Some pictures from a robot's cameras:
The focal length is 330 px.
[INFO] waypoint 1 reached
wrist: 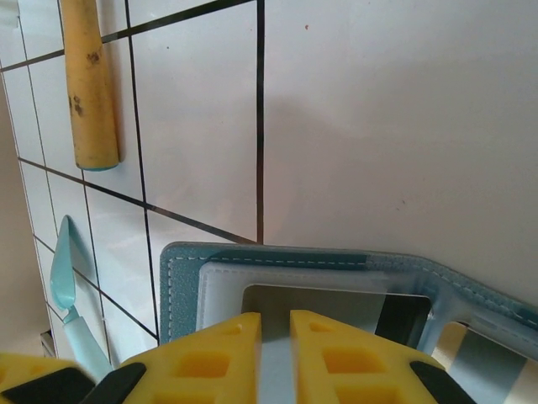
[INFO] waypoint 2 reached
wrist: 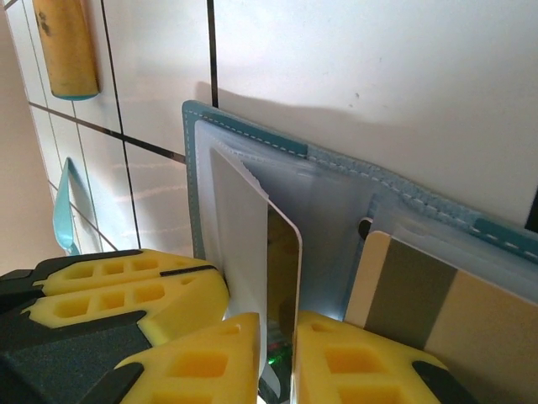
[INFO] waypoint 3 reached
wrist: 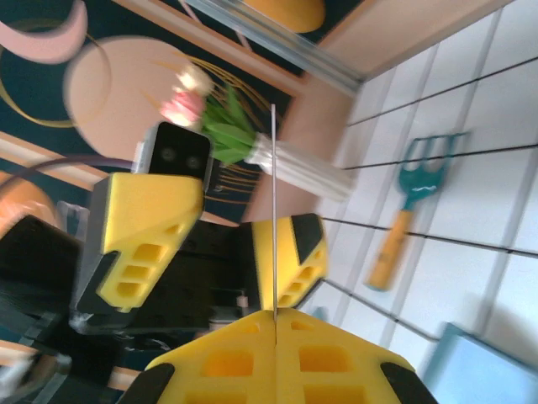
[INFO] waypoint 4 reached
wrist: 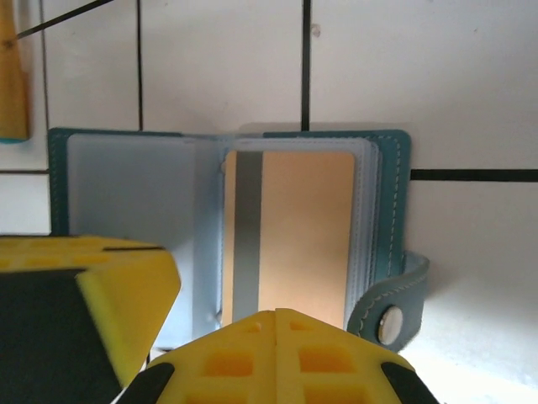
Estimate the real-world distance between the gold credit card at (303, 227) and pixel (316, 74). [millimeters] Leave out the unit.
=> 60
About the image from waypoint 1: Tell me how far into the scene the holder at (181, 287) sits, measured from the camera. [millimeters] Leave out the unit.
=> 92
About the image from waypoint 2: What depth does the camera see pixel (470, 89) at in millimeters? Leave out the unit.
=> 61
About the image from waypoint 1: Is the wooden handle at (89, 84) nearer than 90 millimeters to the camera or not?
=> no
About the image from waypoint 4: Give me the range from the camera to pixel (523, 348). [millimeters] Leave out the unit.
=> 103
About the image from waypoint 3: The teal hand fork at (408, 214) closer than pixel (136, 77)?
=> yes
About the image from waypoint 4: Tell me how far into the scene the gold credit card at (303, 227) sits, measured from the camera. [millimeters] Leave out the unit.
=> 125
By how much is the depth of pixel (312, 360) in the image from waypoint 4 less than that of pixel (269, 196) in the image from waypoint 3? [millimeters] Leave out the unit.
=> 646
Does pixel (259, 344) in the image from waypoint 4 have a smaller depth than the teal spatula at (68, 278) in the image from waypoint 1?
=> yes
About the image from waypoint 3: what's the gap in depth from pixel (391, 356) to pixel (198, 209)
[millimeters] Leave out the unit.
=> 59
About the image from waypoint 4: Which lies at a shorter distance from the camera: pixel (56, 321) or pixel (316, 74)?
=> pixel (56, 321)
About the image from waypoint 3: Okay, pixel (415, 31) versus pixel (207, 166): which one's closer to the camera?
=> pixel (207, 166)
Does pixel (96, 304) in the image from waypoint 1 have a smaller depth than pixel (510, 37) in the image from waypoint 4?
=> no
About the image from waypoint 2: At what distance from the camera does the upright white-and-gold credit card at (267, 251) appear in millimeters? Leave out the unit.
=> 95
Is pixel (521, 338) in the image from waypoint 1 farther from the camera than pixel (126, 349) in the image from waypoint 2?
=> no
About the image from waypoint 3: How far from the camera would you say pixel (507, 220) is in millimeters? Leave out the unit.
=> 297
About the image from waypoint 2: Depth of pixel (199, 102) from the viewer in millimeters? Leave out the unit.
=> 126
